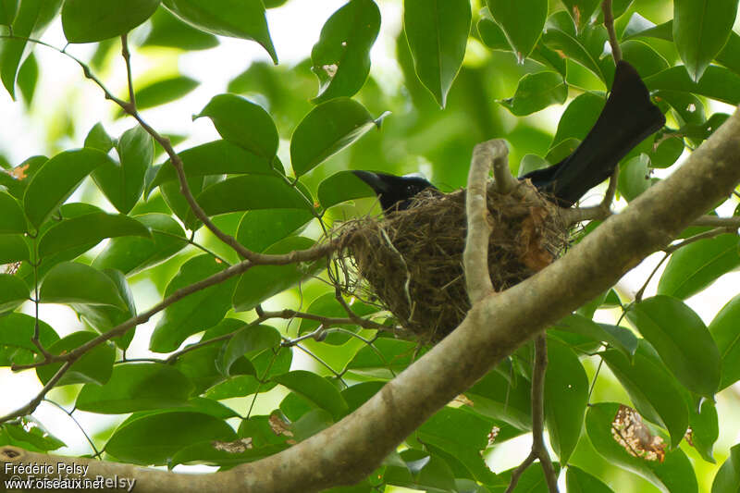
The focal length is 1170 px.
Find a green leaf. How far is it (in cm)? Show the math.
Location: (165, 436)
Edge pixels: (105, 448), (230, 426)
Apparent size = √((230 - 105)² + (448 - 426)²) = 127 px
Physical size ≈ 8.1 cm
Depth = focal length · physical size / apparent size = 1170 · 8.1 / 127 = 74.6 cm
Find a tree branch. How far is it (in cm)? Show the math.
Location: (479, 217)
Edge pixels: (474, 302), (487, 141)
Apparent size = √((487 - 474)² + (302 - 141)²) = 162 px
Physical size ≈ 8.7 cm
Depth = focal length · physical size / apparent size = 1170 · 8.7 / 162 = 62.8 cm
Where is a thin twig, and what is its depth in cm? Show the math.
Location: (141, 316)
Edge pixels: (0, 420), (250, 263)
Apparent size = √((250 - 0)² + (420 - 263)²) = 295 px
Physical size ≈ 18.1 cm
Depth = focal length · physical size / apparent size = 1170 · 18.1 / 295 = 71.8 cm
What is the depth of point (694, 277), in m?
0.813
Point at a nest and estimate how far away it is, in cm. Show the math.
Location: (436, 254)
Edge pixels: (352, 278), (565, 225)
Apparent size = √((565 - 352)² + (278 - 225)²) = 219 px
Physical size ≈ 14.3 cm
Depth = focal length · physical size / apparent size = 1170 · 14.3 / 219 = 76.4 cm
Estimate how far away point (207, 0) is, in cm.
66.6
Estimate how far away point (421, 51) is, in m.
0.708
